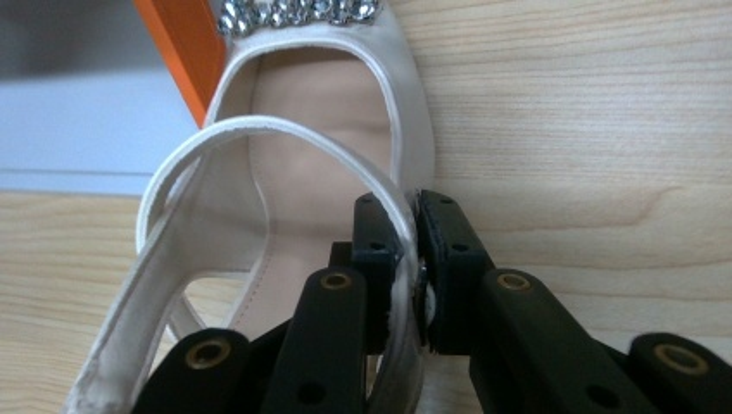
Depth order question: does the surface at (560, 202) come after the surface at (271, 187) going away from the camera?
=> no
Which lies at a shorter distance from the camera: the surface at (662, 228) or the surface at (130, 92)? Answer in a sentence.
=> From the camera's viewpoint, the closer of the surface at (662, 228) and the surface at (130, 92) is the surface at (662, 228).
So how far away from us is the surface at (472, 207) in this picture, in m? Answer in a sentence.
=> From the lens, the surface at (472, 207) is about 0.139 meters away.
